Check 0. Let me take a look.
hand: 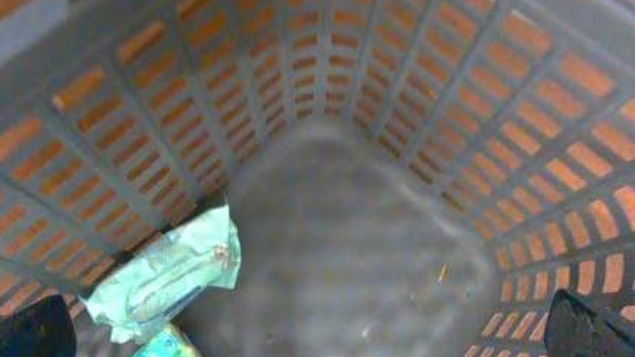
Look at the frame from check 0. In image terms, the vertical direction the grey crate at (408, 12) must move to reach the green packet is down.
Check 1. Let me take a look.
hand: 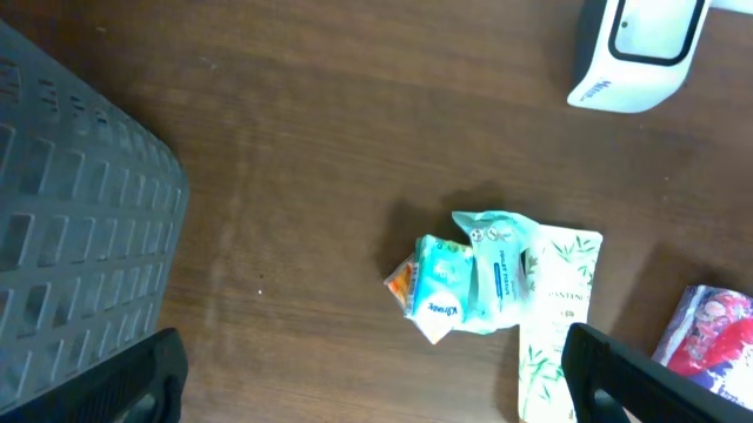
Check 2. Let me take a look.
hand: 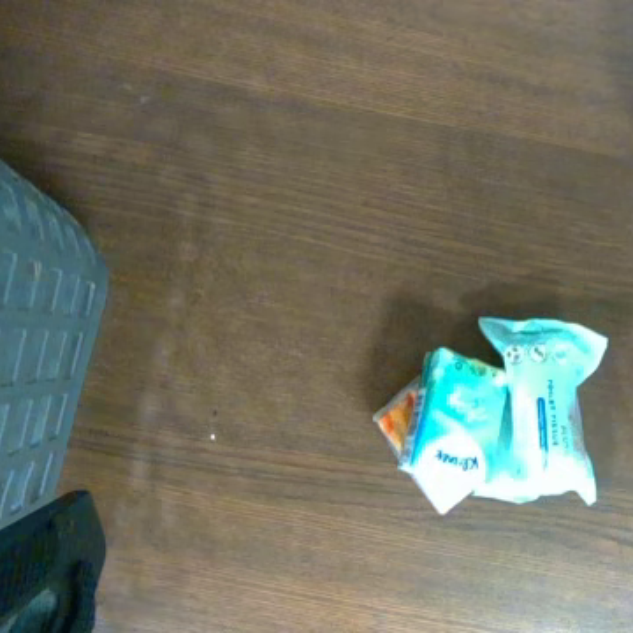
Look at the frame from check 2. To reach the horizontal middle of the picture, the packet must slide left.
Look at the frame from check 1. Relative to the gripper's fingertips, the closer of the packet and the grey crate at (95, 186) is the grey crate.
